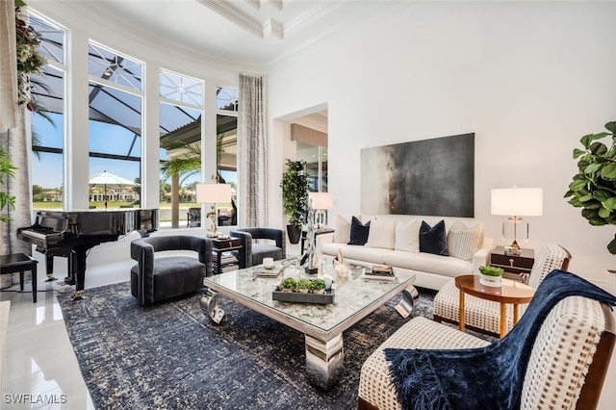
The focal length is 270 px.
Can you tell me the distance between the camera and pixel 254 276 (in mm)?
2582

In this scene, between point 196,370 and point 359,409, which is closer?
point 359,409

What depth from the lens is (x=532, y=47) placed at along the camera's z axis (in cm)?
324

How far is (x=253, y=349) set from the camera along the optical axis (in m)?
2.04

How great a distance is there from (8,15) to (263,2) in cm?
456

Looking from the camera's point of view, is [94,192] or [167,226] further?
[167,226]

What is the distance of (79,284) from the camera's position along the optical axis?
3.06 m

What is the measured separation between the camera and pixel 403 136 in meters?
4.30

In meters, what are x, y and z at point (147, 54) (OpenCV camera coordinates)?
(-3.06, -2.88, 5.18)

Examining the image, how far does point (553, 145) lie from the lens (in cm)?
312

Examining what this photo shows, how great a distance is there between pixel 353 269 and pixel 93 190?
15.0 feet

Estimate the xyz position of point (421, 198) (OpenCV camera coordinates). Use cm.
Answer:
(171, -9, 409)

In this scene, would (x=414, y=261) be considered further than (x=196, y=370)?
Yes

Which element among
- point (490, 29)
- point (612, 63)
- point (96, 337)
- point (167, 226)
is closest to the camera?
point (96, 337)

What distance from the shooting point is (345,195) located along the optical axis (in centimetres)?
509

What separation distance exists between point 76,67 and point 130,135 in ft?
4.07

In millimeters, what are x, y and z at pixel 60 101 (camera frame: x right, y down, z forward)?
(-3948, -1648, 4316)

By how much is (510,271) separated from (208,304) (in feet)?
9.71

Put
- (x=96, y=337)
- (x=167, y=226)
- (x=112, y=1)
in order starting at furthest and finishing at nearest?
(x=167, y=226) > (x=112, y=1) > (x=96, y=337)

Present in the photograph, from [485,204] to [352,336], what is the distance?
263cm

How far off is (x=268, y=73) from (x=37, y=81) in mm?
4137

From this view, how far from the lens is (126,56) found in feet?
16.3

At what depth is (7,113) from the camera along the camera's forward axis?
100 centimetres
